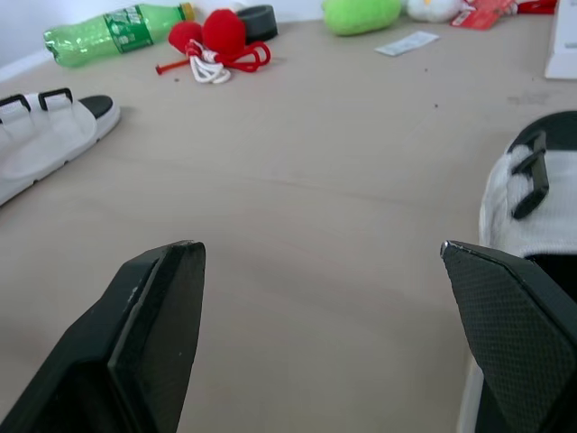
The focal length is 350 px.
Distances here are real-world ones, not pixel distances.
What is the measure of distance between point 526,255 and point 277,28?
531 mm

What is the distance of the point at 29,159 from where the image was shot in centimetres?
31.2

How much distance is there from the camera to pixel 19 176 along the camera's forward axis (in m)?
0.306

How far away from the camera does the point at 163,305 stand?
0.214 ft

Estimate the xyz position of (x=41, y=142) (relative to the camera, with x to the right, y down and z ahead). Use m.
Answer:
(-0.228, -0.070, 0.318)

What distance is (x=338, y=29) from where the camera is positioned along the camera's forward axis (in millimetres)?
470

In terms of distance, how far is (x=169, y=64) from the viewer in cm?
50.0

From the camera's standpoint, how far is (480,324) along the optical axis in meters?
0.082

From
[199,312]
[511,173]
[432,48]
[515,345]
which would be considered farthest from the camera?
[432,48]

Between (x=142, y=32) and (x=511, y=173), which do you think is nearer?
(x=511, y=173)

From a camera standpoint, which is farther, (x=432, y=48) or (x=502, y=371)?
(x=432, y=48)

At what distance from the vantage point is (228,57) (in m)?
0.460

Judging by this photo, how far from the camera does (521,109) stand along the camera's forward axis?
253 mm

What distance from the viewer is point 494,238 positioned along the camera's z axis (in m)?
0.140

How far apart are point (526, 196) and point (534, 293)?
0.278 ft

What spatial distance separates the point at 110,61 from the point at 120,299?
2.192 ft

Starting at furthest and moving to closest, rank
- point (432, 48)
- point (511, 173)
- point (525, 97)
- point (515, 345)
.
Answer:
point (432, 48) > point (525, 97) > point (511, 173) > point (515, 345)

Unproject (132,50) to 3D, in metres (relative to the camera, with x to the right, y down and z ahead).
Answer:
(-0.281, -0.301, 0.623)

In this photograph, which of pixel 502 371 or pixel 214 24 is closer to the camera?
pixel 502 371

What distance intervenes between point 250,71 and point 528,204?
36.8 centimetres

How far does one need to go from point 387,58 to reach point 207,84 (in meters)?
0.211

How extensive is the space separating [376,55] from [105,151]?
30.7cm

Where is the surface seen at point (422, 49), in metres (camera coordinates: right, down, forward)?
(0.146, -0.186, 0.382)
